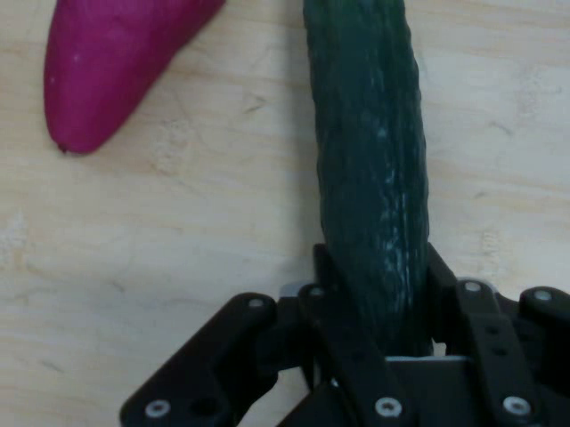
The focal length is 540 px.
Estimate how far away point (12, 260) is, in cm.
19.7
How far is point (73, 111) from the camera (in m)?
0.194
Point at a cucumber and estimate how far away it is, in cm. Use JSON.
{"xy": [365, 82], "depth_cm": 16.2}
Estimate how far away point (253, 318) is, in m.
0.137
